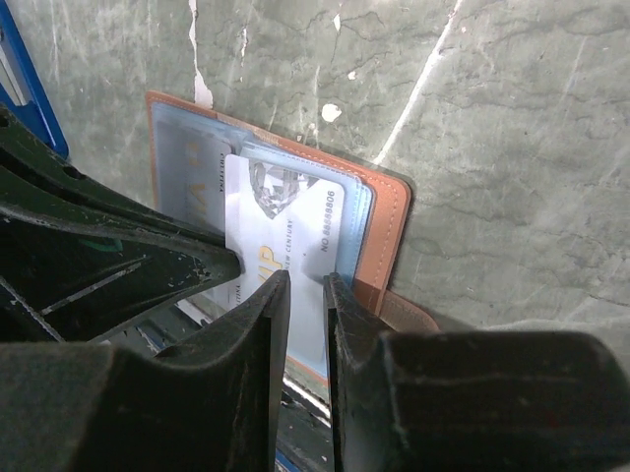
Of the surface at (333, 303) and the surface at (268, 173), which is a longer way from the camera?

surface at (268, 173)

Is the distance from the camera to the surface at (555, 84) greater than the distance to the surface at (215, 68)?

no

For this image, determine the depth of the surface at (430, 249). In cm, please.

12.6

